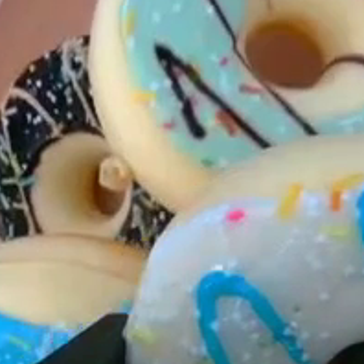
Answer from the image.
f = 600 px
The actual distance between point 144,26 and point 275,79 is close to 2.7 cm.
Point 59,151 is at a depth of 15.2 cm.
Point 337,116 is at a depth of 10.7 cm.
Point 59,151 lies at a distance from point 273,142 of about 6.5 cm.
